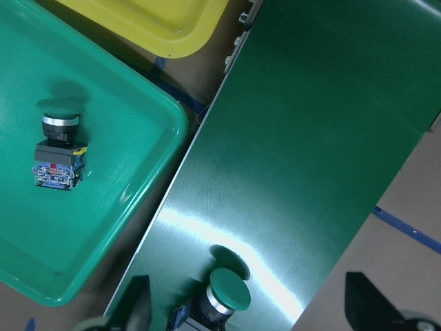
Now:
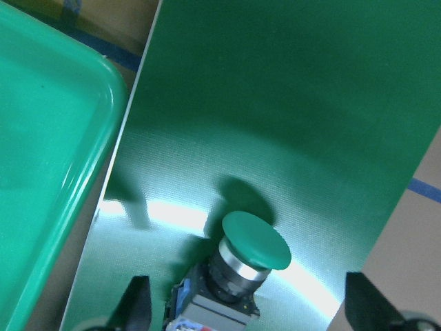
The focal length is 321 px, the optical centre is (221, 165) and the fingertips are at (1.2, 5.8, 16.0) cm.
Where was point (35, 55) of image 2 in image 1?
[130, 93]
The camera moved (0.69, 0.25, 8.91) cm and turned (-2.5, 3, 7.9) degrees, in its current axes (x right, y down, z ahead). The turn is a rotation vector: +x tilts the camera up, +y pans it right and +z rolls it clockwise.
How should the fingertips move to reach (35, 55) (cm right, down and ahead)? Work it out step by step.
Match in image 1: (130, 93)
Lens distortion: small
With the camera's turn undone = (130, 93) rotated by (2.5, -3, -7.9) degrees = (100, 92)
Shift in x = 100 - 35 = 65 px
Pixels from centre = 100 - 221 = -121 px
Depth = (focal length * move right - pixels from centre * move ahead) / shift = (321 * 0.69 - (-121) * 8.91) / 65 = (221.49 - (-1078.11)) / 65 = 1299.6 / 65 = 20.0 cm
Right of the camera = (x - centre x) * depth / focal length = (35 - 221) * 20.0 / 321 = -11.6 cm
Down from the camera = (y - centre y) * depth / focal length = (55 - 165) * 20.0 / 321 = -6.9 cm
From the fingertips = (right, down, depth) - fingertips = (-11.6, -6.9, 20.0) - (1.2, 5.8, 16.0) = (-12.8, -12.7, 4.0) cm
Would the fingertips close on that exact spot? no
